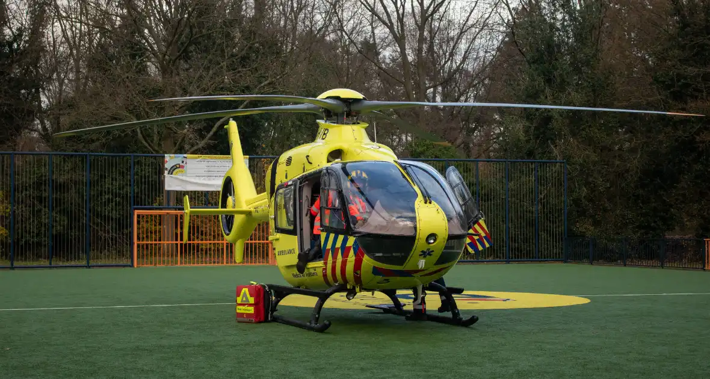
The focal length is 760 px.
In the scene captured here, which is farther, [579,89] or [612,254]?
[579,89]

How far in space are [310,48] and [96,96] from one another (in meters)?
9.53

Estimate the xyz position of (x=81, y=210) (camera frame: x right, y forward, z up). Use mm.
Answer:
(-9766, 27266, -741)

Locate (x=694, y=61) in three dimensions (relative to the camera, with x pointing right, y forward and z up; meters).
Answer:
(12.03, 27.05, 4.53)

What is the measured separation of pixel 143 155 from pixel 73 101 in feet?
30.1

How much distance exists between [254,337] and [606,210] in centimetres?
2346

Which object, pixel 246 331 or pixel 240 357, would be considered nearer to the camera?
pixel 240 357

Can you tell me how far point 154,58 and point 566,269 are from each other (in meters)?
18.1

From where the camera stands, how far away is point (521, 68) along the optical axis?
35969mm

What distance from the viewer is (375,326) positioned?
33.0 feet

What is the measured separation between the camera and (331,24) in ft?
126

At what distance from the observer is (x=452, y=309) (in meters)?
10.1

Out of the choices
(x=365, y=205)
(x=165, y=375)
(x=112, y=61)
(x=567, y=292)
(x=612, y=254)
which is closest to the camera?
(x=165, y=375)

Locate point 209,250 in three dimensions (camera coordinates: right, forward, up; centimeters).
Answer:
(-493, 2581, -206)

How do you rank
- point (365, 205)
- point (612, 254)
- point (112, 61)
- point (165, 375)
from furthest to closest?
1. point (112, 61)
2. point (612, 254)
3. point (365, 205)
4. point (165, 375)

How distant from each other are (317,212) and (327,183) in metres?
0.80

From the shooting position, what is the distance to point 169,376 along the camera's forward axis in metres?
6.70

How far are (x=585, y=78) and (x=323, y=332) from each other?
84.4 feet

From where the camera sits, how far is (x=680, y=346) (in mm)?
8312

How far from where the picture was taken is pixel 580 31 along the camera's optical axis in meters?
33.9

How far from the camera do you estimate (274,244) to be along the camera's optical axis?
1155cm

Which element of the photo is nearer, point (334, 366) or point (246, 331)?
point (334, 366)

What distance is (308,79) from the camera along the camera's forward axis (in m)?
33.9
